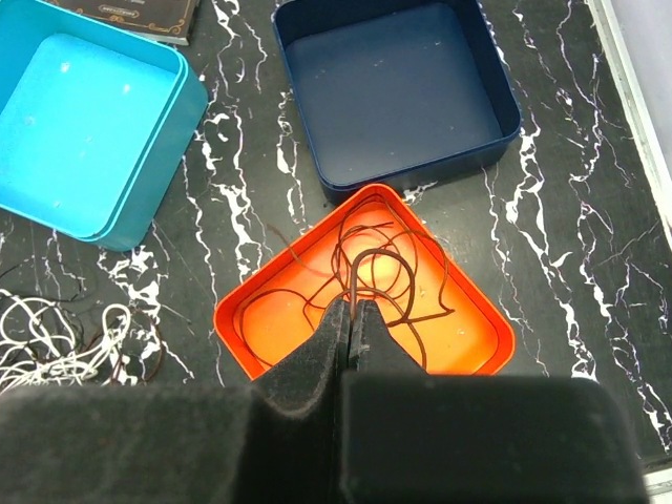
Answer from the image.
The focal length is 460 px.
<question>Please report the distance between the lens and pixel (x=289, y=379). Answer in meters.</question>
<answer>0.082 m or so.</answer>
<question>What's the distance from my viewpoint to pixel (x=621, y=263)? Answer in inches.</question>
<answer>I'd estimate 16.0 in.</answer>
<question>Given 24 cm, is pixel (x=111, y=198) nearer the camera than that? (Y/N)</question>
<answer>N</answer>
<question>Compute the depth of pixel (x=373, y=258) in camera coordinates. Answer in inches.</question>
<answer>Somewhere near 16.4 in.</answer>
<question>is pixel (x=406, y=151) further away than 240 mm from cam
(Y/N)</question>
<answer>Y</answer>
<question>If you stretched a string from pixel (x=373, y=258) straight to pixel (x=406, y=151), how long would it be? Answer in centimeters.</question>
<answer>11.1 cm or so.</answer>
